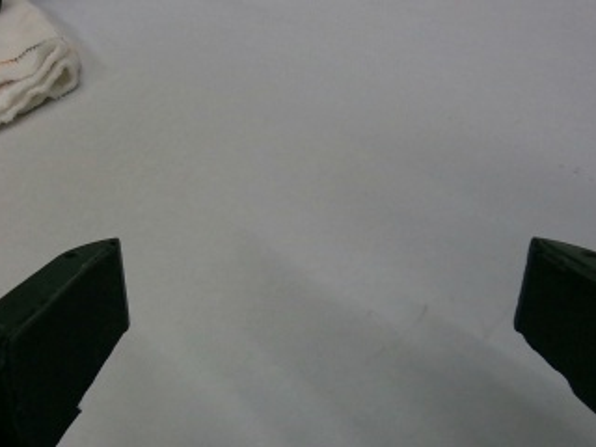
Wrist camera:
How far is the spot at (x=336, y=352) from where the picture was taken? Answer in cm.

12.3 centimetres

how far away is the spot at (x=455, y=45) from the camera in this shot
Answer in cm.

20.3 centimetres

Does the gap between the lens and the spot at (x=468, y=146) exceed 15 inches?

No

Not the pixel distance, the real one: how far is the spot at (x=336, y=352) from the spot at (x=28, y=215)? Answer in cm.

15.1 centimetres

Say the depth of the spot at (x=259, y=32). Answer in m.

0.239 metres

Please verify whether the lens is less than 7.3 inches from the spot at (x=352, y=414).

Yes

